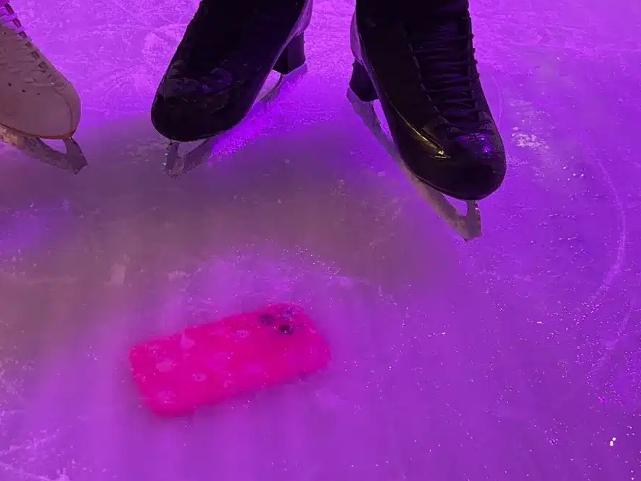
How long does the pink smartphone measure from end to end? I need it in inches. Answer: 5.8 in
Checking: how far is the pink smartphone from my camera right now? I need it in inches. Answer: 27.3 in
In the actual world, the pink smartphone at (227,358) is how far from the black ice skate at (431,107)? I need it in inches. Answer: 10.9 in
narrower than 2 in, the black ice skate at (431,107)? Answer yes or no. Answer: no
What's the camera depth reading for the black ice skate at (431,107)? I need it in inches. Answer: 30.2 in
